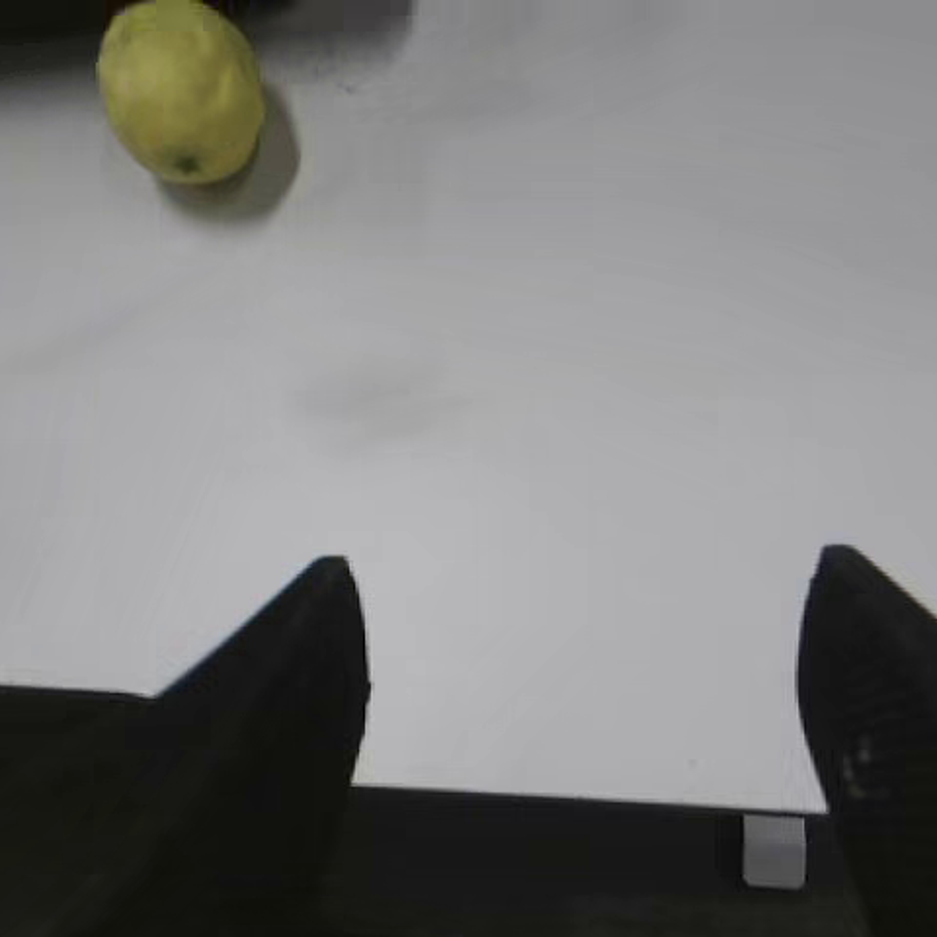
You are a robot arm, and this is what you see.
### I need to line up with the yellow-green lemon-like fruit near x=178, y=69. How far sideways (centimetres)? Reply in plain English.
It comes to 15.1 centimetres left.

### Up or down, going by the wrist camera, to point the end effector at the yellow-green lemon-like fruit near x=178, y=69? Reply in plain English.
Camera frame says up.

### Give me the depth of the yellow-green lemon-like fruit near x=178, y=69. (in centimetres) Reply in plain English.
36.9 centimetres.

